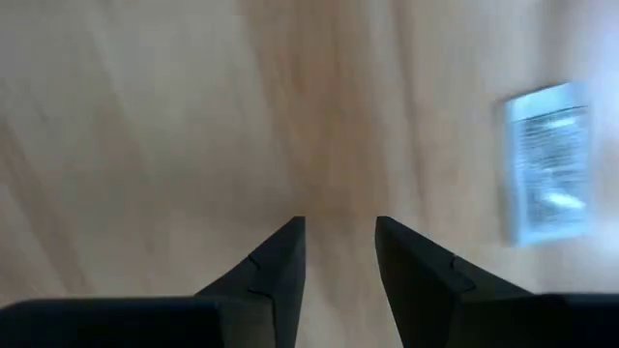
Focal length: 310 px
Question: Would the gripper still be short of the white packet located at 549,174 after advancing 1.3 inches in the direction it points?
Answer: No.

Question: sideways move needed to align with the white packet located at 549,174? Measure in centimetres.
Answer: 8.2 centimetres right.

